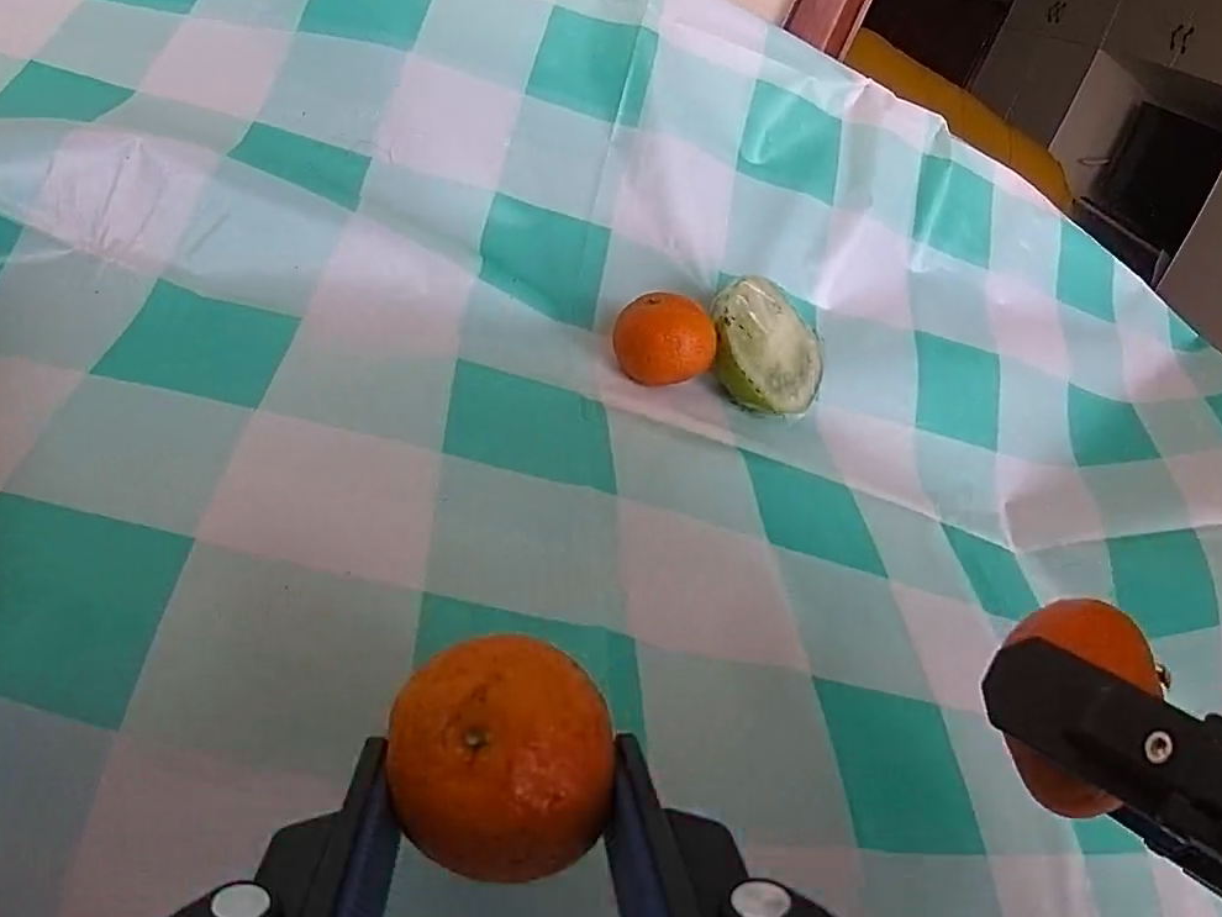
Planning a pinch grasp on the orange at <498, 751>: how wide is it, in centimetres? 3.2 cm.
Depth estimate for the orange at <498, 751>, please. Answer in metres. 0.099 m.
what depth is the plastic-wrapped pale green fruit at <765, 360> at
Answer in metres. 0.298 m.
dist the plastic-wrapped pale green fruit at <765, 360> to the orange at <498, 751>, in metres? 0.254 m.
